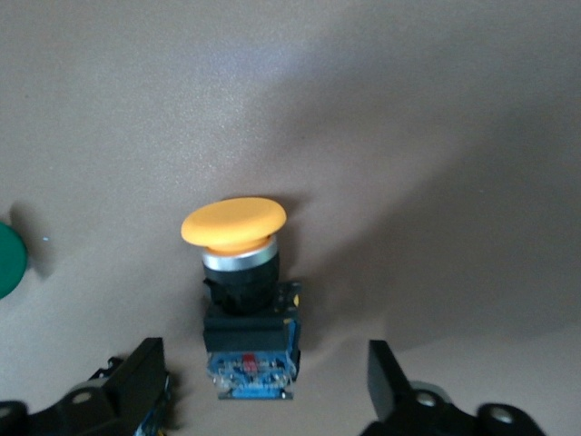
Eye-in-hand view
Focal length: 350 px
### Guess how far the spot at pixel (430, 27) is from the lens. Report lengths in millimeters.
around 124 millimeters

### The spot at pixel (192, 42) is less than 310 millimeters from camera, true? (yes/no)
yes

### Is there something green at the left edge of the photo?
Yes, there is.

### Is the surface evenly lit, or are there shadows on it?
There are shadows on it.

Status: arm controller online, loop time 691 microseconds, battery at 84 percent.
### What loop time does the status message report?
The reported loop time is 691 microseconds.

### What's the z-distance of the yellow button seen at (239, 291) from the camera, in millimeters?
around 129 millimeters

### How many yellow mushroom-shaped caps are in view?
There is one yellow mushroom-shaped cap.

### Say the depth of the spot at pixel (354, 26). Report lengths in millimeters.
around 127 millimeters

